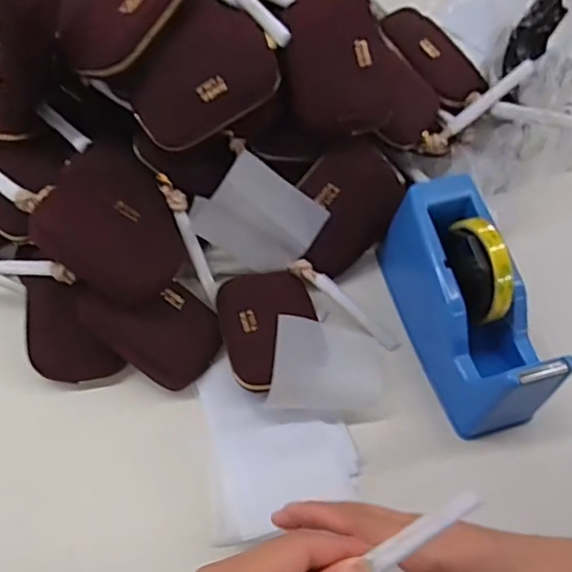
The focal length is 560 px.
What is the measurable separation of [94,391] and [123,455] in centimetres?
6.1

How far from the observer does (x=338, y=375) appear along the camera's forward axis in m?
0.471

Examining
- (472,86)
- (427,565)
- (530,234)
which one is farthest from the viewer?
(530,234)

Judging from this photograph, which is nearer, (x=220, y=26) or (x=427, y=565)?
(x=427, y=565)

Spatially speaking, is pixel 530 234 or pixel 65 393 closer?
pixel 65 393

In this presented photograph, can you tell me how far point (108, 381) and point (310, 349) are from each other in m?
0.175

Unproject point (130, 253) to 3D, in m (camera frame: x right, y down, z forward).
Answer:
(-0.130, -0.022, 0.469)

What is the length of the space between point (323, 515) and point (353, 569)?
0.070m

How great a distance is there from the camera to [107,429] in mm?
469

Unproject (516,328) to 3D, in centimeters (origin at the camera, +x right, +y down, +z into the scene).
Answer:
(18.5, 4.0, 47.3)

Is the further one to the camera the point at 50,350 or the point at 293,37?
the point at 293,37

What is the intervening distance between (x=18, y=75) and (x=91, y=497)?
0.388 meters

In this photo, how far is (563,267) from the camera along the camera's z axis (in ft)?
2.734

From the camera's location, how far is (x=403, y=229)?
0.511m

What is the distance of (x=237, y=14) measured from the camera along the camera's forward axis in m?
0.508

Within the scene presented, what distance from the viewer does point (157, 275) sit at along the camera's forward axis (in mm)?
479

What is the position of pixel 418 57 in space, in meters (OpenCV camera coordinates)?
(0.124, -0.209, 0.607)

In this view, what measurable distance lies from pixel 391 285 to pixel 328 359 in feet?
0.383

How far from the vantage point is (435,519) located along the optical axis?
233 millimetres

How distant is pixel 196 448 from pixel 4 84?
37.2 cm

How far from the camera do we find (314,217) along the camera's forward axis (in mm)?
520

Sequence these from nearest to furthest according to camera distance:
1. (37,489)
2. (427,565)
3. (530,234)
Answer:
(427,565) < (37,489) < (530,234)

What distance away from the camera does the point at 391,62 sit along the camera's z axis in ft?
1.789
